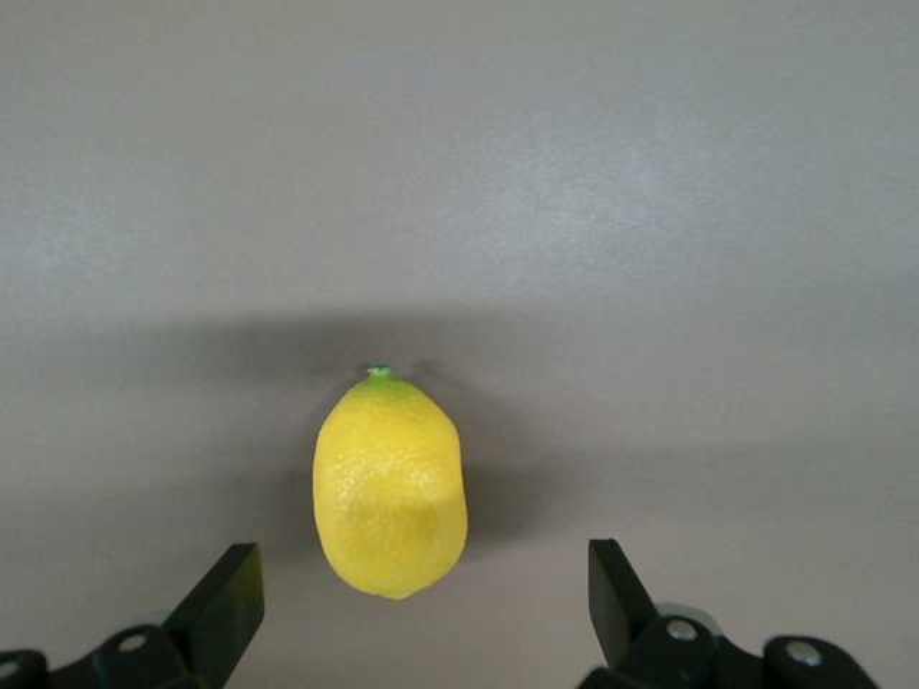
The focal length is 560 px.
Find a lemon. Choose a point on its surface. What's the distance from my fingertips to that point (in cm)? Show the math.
Where the fingertips would meet: pixel (426, 549), depth ≈ 16.4 cm
Lemon: pixel (389, 485), depth ≈ 20.4 cm
Ahead = object depth - fingertip depth = 20.4 - 16.4 = 4.0 cm
Right of the fingertips ≈ -1.6 cm
Down from the fingertips ≈ -0.9 cm
Total distance = √(ahead² + right² + down²) = √(4.0² + (-1.6)² + (-0.9)²) = 4.4 cm
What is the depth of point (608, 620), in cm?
13.0
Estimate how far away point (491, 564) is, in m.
0.260
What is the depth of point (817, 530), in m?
0.255
